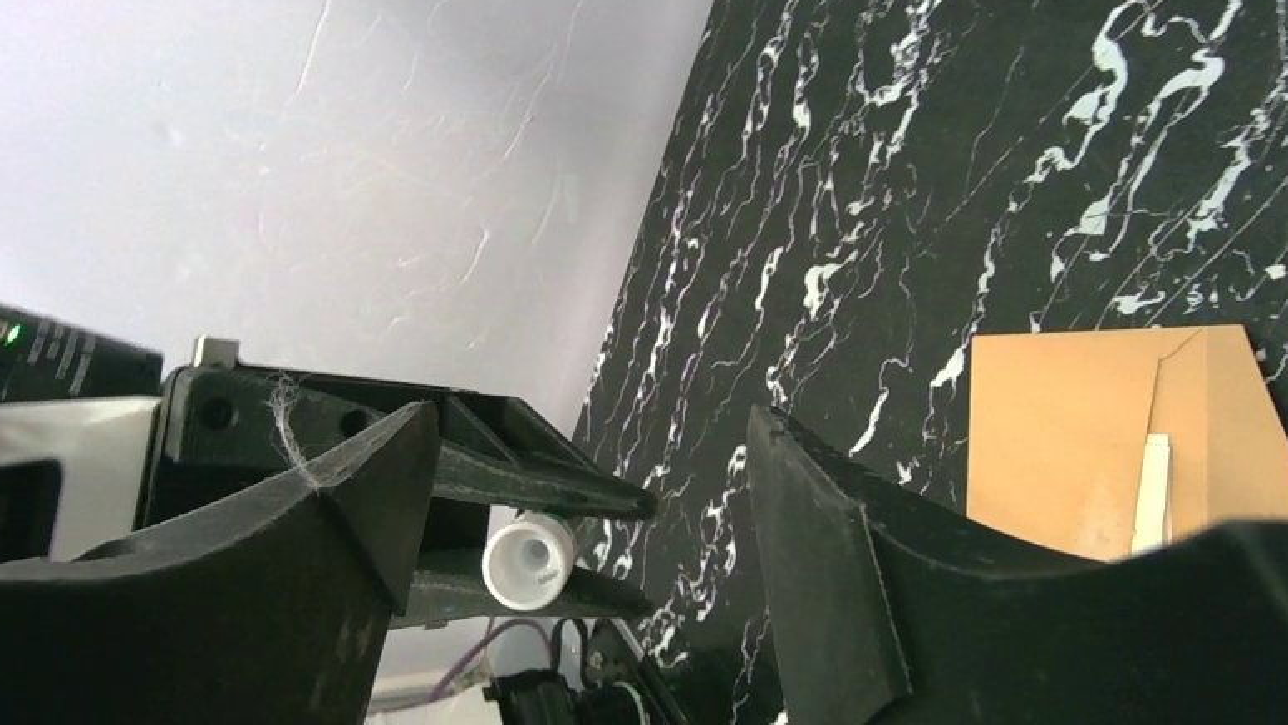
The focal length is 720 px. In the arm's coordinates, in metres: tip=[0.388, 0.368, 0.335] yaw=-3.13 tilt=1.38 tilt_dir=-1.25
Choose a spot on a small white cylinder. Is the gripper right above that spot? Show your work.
Small white cylinder: pixel (529, 554)
Where the gripper would land: (1217, 495)
Gap right in the image ≈ -0.033 m
Gap up in the image ≈ -0.027 m
Image right, in the arm's axes = (cos(yaw), sin(yaw)) = (cos(-3.13), sin(-3.13)) = (-1.000, -0.012)
Image up, in the arm's axes = (-sin(yaw), cos(yaw)) = (0.012, -1.000)
Move = gap right × image right + gap up × image up = -0.033 × (-1.000, -0.012) + (-0.027) × (0.012, -1.000) = (0.033, 0.027) m
Target = tip + move = (0.388, 0.368) + (0.033, 0.027) = (0.421, 0.395) m
Length of the move = √(0.033² + 0.027²) = 0.043 m
Lined up (within 0.02 m)? 0.043 ≥ 0.02, so no
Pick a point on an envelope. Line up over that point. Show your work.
Envelope: pixel (1077, 391)
Where the gripper would land: (1217, 495)
Gap right in the image ≈ -0.046 m
Gap up in the image ≈ 0.056 m
Image right, in the arm's axes = (cos(yaw), sin(yaw)) = (cos(-3.13), sin(-3.13)) = (-1.000, -0.012)
Image up, in the arm's axes = (-sin(yaw), cos(yaw)) = (0.012, -1.000)
Move = gap right × image right + gap up × image up = -0.046 × (-1.000, -0.012) + 0.056 × (0.012, -1.000) = (0.047, -0.055) m
Target = tip + move = (0.388, 0.368) + (0.047, -0.055) = (0.435, 0.313) m
Length of the move = √(0.047² + (-0.055)²) = 0.072 m
Lined up before moving (within 0.02 m)? 0.072 ≥ 0.02, so no
